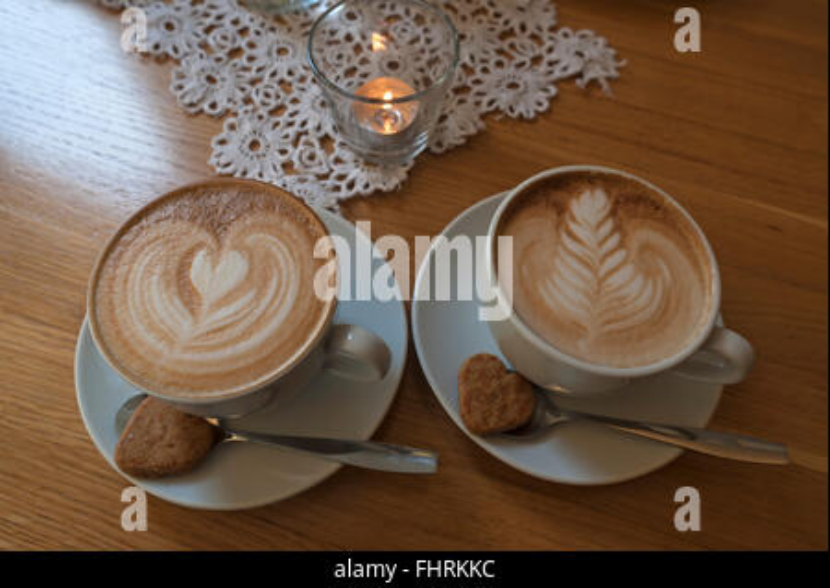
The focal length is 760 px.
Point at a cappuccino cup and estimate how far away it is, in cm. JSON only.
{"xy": [224, 301], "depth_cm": 33.3}
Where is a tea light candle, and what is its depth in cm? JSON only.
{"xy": [386, 111], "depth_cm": 43.0}
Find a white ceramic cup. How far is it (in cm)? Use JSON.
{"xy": [286, 380], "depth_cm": 32.9}
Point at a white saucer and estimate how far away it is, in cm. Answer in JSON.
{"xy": [286, 417], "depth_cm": 35.4}
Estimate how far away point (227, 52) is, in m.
0.464
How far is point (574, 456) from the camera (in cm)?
34.3
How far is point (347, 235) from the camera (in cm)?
39.2
